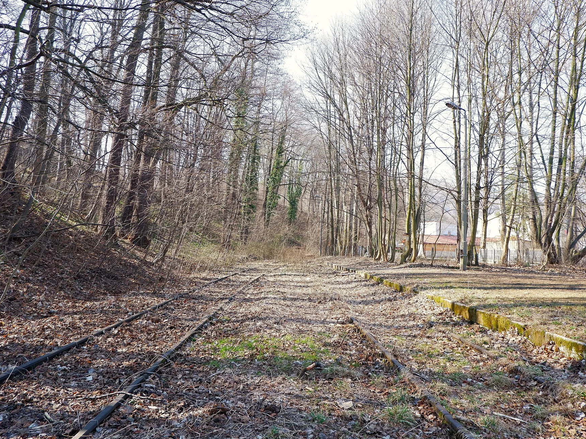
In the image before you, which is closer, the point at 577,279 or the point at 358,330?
the point at 358,330

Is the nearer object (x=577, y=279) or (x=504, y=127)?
(x=577, y=279)

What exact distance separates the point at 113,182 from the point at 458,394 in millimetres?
9351

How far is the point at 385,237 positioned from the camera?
930 inches

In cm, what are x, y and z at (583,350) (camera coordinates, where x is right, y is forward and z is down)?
(342, 483, 154)

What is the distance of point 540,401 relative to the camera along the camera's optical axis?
4.14m

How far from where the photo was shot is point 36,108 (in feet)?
25.7

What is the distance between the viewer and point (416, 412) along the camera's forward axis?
12.5ft

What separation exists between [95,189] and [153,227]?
7.60 ft

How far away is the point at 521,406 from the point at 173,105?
9.21 meters

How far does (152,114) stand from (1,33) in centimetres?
297

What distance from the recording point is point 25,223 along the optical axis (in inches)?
408

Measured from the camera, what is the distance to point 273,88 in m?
15.4

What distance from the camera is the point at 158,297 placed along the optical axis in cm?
976

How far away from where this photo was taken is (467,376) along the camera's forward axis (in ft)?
15.9

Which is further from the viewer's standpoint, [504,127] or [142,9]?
[504,127]

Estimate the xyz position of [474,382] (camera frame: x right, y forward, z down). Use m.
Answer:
(2.06, 4.67, 1.86)

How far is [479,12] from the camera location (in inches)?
621

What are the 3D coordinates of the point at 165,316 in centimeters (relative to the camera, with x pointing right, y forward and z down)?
(-244, 788, 186)

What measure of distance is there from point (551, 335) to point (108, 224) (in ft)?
29.1

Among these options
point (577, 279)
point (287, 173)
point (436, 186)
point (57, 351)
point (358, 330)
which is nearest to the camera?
point (57, 351)

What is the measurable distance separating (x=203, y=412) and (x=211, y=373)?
1177 mm

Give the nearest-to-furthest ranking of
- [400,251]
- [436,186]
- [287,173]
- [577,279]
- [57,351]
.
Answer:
[57,351], [577,279], [436,186], [400,251], [287,173]
